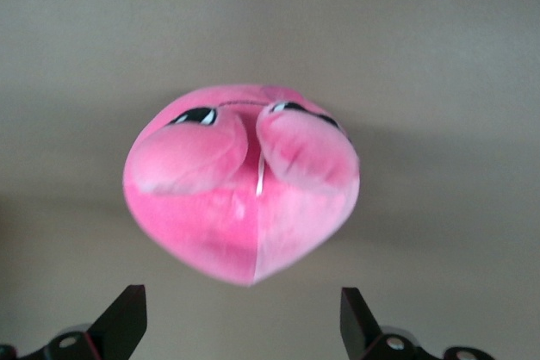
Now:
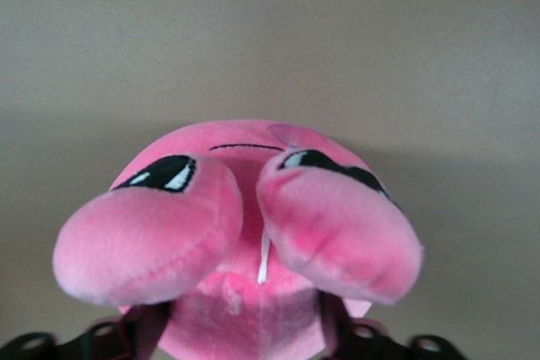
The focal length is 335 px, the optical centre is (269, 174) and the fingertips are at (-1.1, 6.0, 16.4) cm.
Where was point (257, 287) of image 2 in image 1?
[255, 198]
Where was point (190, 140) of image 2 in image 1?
[203, 100]
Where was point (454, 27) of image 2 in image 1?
[408, 8]
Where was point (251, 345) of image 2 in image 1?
[252, 240]
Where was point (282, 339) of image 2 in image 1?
[274, 238]
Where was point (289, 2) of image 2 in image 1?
out of view
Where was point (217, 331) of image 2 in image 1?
[227, 233]
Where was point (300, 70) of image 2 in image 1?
[283, 44]
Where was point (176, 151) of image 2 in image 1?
[193, 107]
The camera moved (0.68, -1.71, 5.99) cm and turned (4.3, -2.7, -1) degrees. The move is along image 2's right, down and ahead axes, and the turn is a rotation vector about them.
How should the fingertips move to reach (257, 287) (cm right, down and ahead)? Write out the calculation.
In image 1: (255, 198)
Lens distortion: small
Without the rotation = (255, 198) rotated by (-4.3, 2.7, 1) degrees = (270, 223)
Shift in y = 223 - 287 = -64 px
Pixels from centre = 223 - 174 = 49 px
Depth = (focal length * move down - pixels from centre * move ahead) / shift = (335 * (-1.71) - 49 * 5.99) / (-64) = (-572.85 - 293.51) / (-64) = -866.36 / (-64) = 13.5 cm
Right of the camera = (x - centre x) * depth / focal length = (257 - 269) * 13.5 / 335 = -0.5 cm
Down from the camera = (y - centre y) * depth / focal length = (287 - 174) * 13.5 / 335 = 4.6 cm
From the fingertips = (right, down, depth) - fingertips = (-0.5, 4.6, 13.5) - (-1.1, 6.0, 16.4) = (0.6, -1.4, -2.9) cm
Between the fingers? maybe
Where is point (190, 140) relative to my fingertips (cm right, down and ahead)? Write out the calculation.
In image 1: (203, 100)
Lens distortion: small
Without the rotation = (203, 100) rotated by (-4.3, 2.7, 1) degrees = (221, 125)
Shift in x = 221 - 190 = 31 px
Pixels from centre = 221 - 269 = -48 px
Depth = (focal length * move right - pixels from centre * move ahead) / shift = (335 * 0.68 - (-48) * 5.99) / 31 = (227.8 - (-287.52)) / 31 = 515.32 / 31 = 16.6 cm
Right of the camera = (x - centre x) * depth / focal length = (190 - 269) * 16.6 / 335 = -3.9 cm
Down from the camera = (y - centre y) * depth / focal length = (140 - 174) * 16.6 / 335 = -1.7 cm
From the fingertips = (right, down, depth) - fingertips = (-3.9, -1.7, 16.6) - (-1.1, 6.0, 16.4) = (-2.8, -7.7, 0.2) cm
Between the fingers? no
